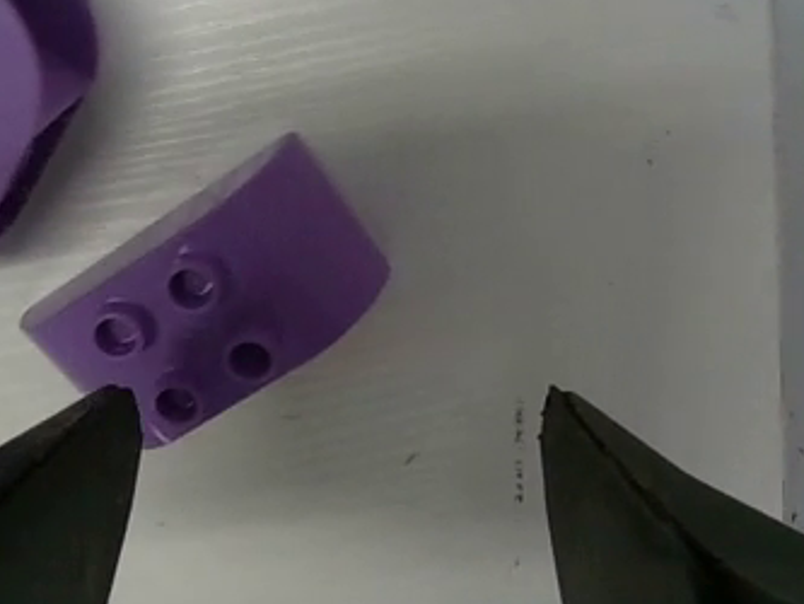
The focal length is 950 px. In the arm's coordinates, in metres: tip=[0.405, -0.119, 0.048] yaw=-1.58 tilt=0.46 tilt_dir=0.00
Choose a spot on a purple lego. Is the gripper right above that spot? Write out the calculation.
Purple lego: at (235, 288)
Going straight down, the gripper lands at: (342, 359)
Gap right in the image ≈ -0.018 m
Gap up in the image ≈ 0.014 m
Image right, in the arm's axes = (cos(yaw), sin(yaw)) = (cos(-1.58), sin(-1.58)) = (-0.009, -1.000)
Image up, in the arm's axes = (-sin(yaw), cos(yaw)) = (1.000, -0.009)
Move = gap right × image right + gap up × image up = -0.018 × (-0.009, -1.000) + 0.014 × (1.000, -0.009) = (0.014, 0.018) m
Goal = tip + move = (0.405, -0.119) + (0.014, 0.018) = (0.419, -0.101) m
Length of the move = √(0.014² + 0.018²) = 0.023 m
Lined up (within 0.02 m)? 0.023 ≥ 0.02, so no
